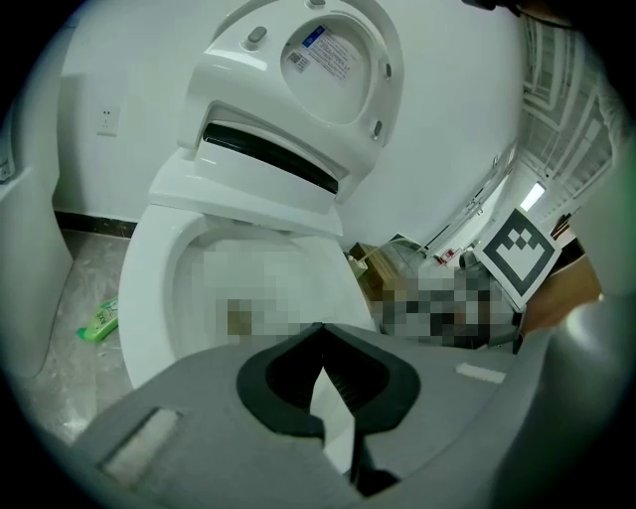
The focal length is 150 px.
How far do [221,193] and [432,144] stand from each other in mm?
962

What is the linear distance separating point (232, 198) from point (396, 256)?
4.035 ft

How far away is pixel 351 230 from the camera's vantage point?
89.9 centimetres

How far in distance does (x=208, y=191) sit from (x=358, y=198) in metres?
0.67

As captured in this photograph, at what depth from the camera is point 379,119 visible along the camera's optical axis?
262mm

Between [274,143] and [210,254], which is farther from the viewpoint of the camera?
[210,254]

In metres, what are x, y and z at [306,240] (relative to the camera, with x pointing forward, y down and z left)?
(0.352, -0.027, 0.031)

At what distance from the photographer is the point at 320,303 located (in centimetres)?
34.4

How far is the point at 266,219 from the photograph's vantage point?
264 millimetres

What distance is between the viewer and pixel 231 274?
321 mm

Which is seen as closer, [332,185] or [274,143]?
[274,143]

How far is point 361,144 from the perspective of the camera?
0.28 m

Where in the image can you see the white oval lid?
(370, 71)

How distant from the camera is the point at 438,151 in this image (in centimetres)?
62.4

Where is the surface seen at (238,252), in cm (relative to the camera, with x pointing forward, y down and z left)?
(33.1, 0.1, 19.2)

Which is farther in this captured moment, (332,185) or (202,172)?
(332,185)

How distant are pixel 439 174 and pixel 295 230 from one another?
107.1cm

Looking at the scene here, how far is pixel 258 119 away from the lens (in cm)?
18.4
